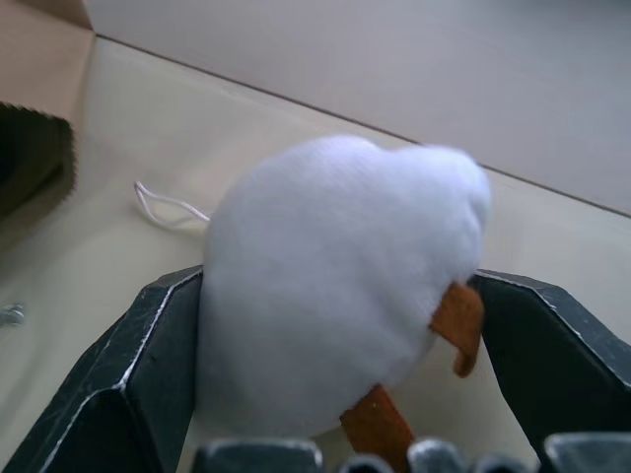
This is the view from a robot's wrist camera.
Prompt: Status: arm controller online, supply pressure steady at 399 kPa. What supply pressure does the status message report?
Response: The reported supply pressure is 399 kPa.

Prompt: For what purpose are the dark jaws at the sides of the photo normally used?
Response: Gripping and holding objects

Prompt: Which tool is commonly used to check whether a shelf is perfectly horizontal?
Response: A spirit level

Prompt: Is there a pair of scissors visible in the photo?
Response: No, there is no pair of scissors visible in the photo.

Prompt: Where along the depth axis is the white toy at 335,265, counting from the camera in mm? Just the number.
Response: 78

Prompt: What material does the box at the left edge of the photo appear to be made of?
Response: Brown cardboard

